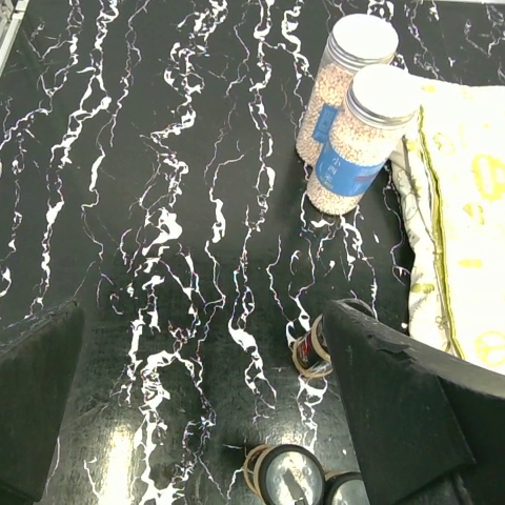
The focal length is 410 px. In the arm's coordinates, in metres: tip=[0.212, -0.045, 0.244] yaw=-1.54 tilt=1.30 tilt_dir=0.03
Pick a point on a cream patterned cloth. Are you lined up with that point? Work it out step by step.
Cream patterned cloth: at (470, 162)
Where the gripper would land if it went straight down: (205, 391)
Gap right in the picture ≈ 0.290 m
Gap up in the picture ≈ 0.239 m
Picture right, in the arm's axes = (cos(yaw), sin(yaw)) = (cos(-1.54), sin(-1.54)) = (0.031, -1.000)
Picture up, in the arm's axes = (-sin(yaw), cos(yaw)) = (1.000, 0.031)
Move = gap right × picture right + gap up × picture up = 0.290 × (0.031, -1.000) + 0.239 × (1.000, 0.031) = (0.248, -0.283) m
Target = tip + move = (0.212, -0.045) + (0.248, -0.283) = (0.460, -0.328) m
Distance to move = √(0.248² + (-0.283)²) = 0.376 m
Lined up (within 0.02 m)? 0.376 ≥ 0.02, so no
